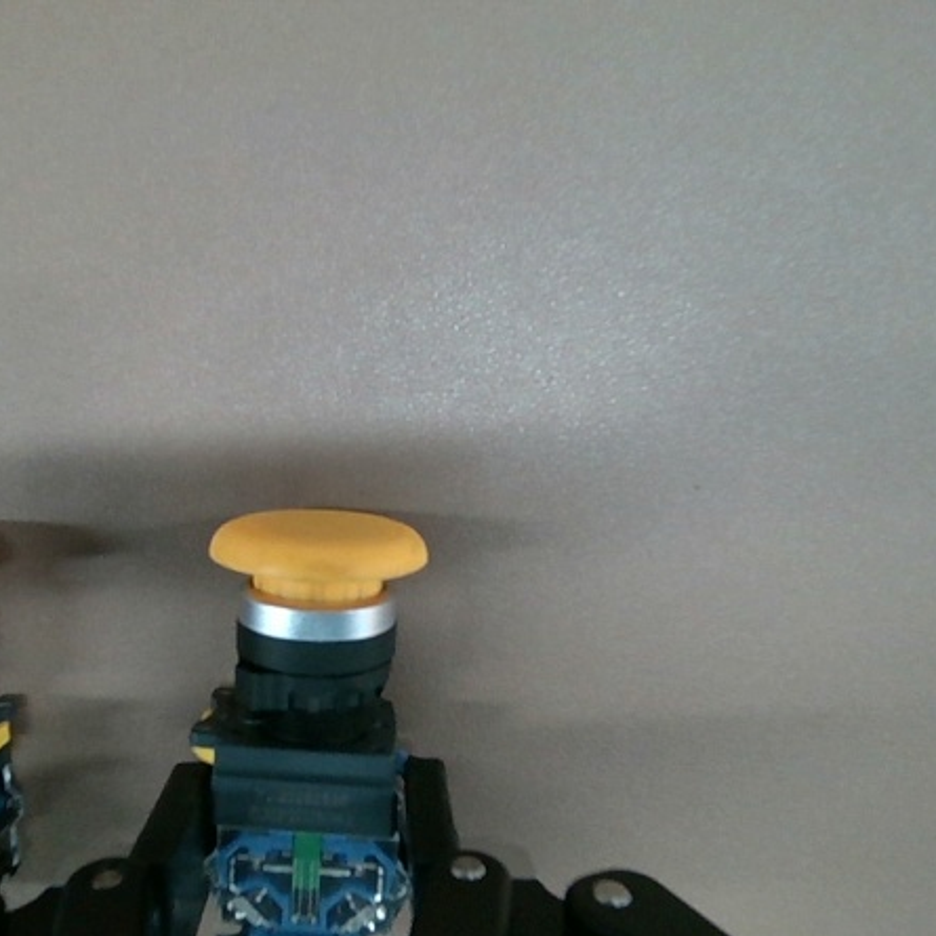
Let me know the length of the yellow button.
3.8 cm.

